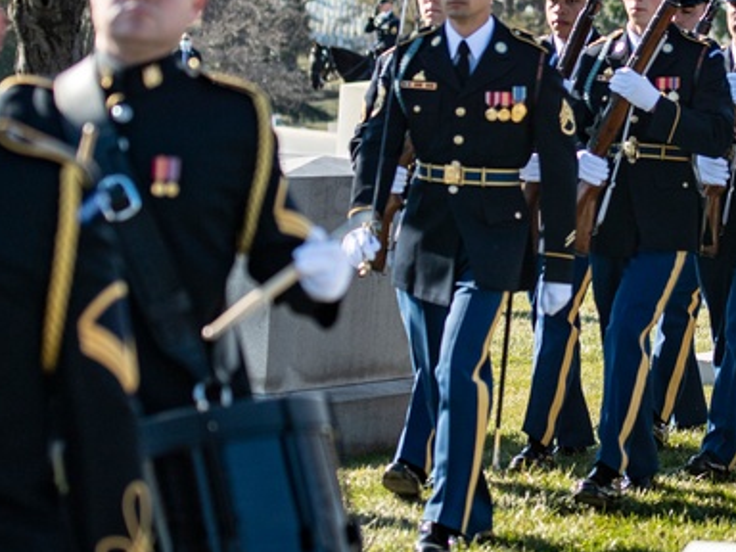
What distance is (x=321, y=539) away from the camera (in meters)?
4.06

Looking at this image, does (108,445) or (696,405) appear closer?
(108,445)

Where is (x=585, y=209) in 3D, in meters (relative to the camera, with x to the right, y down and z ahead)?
(0.88, -0.27, 8.61)

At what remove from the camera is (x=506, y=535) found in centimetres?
773

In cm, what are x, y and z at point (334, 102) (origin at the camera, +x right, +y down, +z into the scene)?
(-66, -345, 4231)

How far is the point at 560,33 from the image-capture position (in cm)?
944

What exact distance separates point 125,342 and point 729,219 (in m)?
6.40

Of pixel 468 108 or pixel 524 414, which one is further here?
pixel 524 414

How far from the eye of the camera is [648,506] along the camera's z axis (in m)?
8.39

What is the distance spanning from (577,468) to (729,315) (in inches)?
38.6

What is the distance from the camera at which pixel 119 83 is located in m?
4.54

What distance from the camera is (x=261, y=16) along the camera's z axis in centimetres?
3738

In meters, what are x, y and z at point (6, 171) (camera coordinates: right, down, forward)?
(-0.57, -0.17, 3.41)

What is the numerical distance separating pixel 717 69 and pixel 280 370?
2269 mm

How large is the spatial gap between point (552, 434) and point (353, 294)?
106 centimetres

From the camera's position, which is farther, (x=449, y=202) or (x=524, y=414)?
(x=524, y=414)

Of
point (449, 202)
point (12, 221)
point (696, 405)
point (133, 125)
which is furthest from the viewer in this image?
point (696, 405)

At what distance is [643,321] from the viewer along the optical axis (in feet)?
28.9

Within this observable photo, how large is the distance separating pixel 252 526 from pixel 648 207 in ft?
16.6

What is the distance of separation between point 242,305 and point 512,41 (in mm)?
3410

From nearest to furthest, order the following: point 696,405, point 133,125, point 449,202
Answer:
point 133,125 < point 449,202 < point 696,405

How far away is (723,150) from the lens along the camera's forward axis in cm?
904

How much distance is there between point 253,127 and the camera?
458 cm
